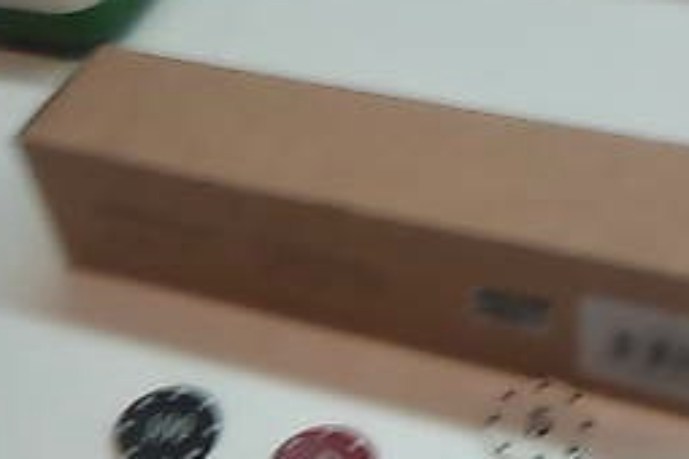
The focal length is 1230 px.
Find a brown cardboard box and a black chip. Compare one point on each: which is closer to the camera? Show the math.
Brown cardboard box: at (657, 274), depth ≈ 38.1 cm
Black chip: at (171, 425), depth ≈ 44.6 cm
Compare the depths: 38.1 < 44.6
Closer: brown cardboard box
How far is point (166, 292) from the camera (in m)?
0.49
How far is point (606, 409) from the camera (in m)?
0.43
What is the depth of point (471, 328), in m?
0.43
